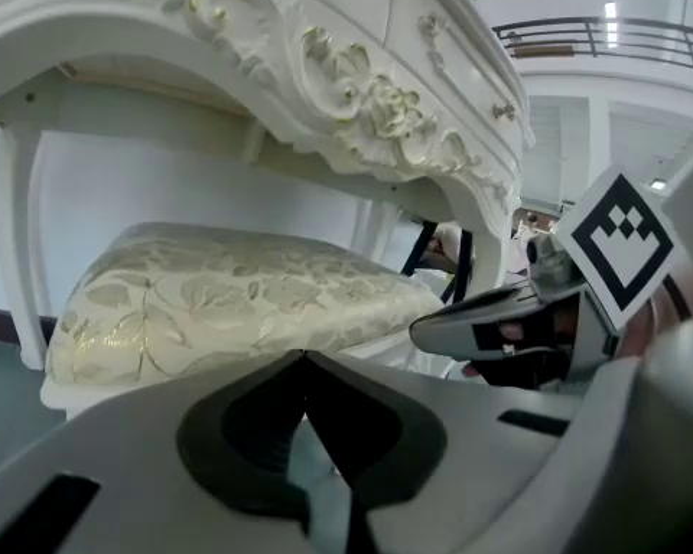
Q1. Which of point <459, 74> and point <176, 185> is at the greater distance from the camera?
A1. The more distant is point <176, 185>.

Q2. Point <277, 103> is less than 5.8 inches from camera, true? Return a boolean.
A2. True

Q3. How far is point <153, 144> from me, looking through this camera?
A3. Its depth is about 10.9 inches.

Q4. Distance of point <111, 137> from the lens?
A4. 8.4 inches or so.

